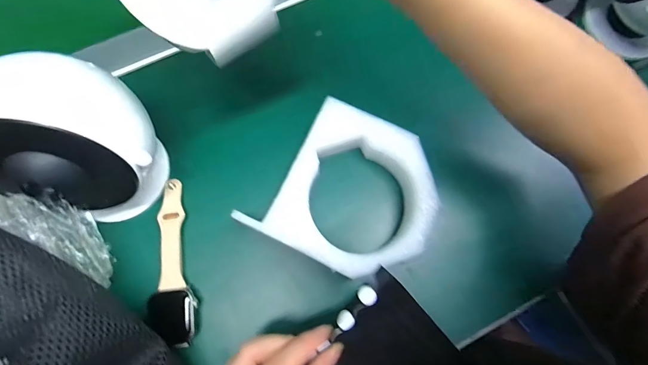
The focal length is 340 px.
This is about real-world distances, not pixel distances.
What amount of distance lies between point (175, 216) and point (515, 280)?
33.8 cm

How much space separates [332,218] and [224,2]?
179mm

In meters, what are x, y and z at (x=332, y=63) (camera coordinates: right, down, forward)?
(0.009, -0.122, 0.356)

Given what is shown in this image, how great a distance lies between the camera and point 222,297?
0.936ft

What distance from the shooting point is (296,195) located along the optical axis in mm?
263

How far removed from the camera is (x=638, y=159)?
0.629ft

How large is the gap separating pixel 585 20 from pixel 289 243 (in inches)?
14.57

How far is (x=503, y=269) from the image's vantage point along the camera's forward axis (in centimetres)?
36.2

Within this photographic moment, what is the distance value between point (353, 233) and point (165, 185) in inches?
6.52

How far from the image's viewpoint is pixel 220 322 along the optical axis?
27.7 centimetres

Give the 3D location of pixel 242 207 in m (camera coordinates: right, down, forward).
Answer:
(-0.075, 0.024, 0.314)

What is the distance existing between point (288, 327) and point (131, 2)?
0.816ft

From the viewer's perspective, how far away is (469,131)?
1.169 ft

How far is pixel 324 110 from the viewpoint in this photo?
0.276 meters

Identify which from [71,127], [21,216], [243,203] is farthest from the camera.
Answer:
[243,203]

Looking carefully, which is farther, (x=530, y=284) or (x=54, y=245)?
(x=530, y=284)

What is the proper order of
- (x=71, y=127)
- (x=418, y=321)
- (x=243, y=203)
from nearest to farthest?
1. (x=71, y=127)
2. (x=243, y=203)
3. (x=418, y=321)

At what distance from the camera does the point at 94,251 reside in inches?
9.61

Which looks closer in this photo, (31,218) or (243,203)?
(31,218)

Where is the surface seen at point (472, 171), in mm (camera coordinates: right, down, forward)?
(161, -11, 368)

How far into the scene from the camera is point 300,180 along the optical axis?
266 millimetres

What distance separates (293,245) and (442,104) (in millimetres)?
226
